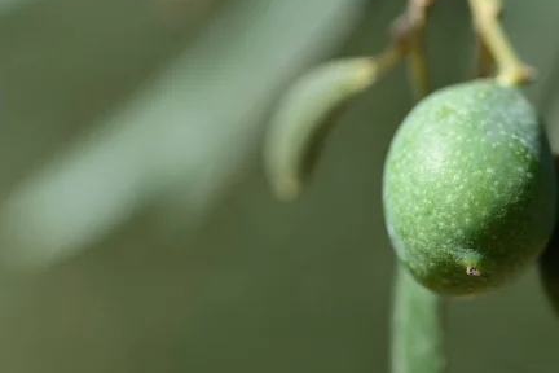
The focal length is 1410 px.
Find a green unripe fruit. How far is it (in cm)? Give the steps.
Pixel: (469, 189)
Edge pixels: (456, 295), (484, 80)
Size in pixels = sqrt((484 - 456)^2 + (295 - 80)^2) = 217 px
Physical size: about 1.9 cm
Distance = focal length * physical size / size in pixels = 1410 * 1.9 / 217 = 12.3 cm
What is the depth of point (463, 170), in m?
0.123
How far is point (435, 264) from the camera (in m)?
0.124
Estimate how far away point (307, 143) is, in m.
0.157
